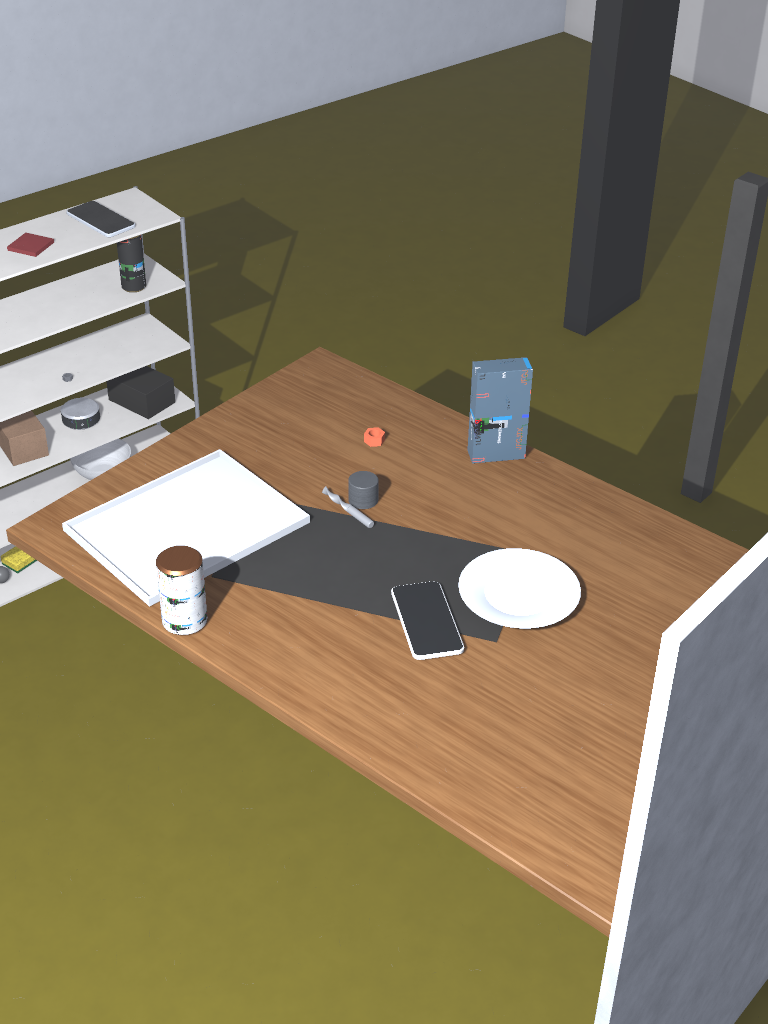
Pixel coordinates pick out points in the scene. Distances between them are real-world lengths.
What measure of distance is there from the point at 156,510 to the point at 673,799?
1047 mm

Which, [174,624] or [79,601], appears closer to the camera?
[174,624]

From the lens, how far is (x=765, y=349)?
4207 millimetres

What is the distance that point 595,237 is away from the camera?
4.05 metres

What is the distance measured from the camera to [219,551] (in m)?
2.29

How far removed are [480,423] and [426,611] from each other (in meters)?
0.41

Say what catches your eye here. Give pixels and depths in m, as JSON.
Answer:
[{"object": "nut", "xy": [374, 437], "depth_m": 2.517}, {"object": "cylinder", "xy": [363, 490], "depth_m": 2.362}]

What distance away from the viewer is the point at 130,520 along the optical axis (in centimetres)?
234.8

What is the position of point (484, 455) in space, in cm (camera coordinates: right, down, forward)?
(16.9, -9.5, 248.3)

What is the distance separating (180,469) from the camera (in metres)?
2.44

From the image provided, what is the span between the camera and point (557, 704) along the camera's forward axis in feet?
6.71

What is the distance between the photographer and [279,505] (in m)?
2.38

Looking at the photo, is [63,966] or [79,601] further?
[79,601]

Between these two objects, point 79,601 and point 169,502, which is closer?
point 169,502

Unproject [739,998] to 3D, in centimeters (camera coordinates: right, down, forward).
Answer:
(58.8, 80.5, 243.7)

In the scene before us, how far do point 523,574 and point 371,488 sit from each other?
291mm

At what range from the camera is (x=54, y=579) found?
11.042ft

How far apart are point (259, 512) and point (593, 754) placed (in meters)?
0.70
